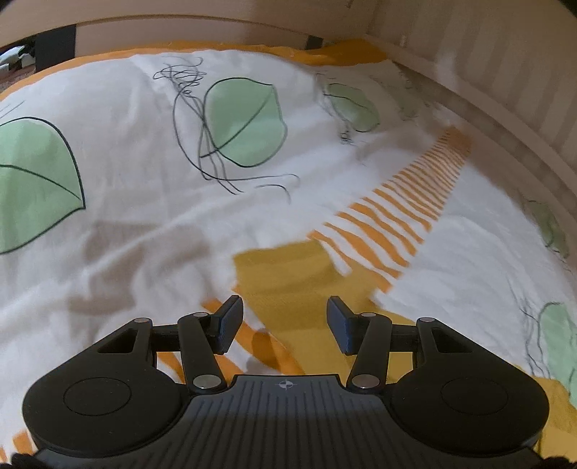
> How much depth separates pixel 497,251 from pixel 446,47? No need to be exact.
around 0.31 m
> Compare pixel 105,157 with pixel 370,203: which one is closer to the camera?
pixel 105,157
> Is pixel 190,138 nearer than 0.34 m to the camera or not?
yes
> I wonder if pixel 333,32 is further away from the camera than pixel 217,155.
yes
> Please determine how far apart pixel 370,203 and pixel 190,138 are. No need to be exact.
around 0.23 m
